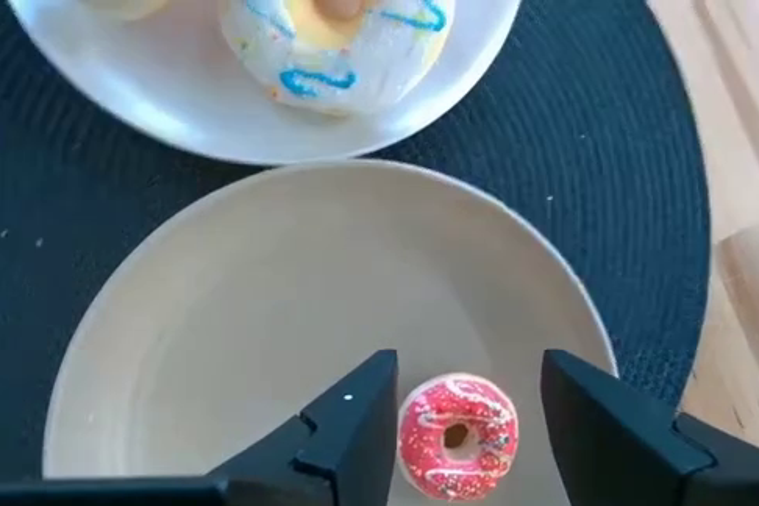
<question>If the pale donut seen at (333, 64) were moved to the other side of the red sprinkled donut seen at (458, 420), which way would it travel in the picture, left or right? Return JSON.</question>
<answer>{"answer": "right"}</answer>
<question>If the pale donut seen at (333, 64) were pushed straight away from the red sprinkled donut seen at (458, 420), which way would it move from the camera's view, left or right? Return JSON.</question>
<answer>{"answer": "left"}</answer>
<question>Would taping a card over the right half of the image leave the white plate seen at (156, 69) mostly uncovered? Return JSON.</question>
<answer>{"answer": "yes"}</answer>
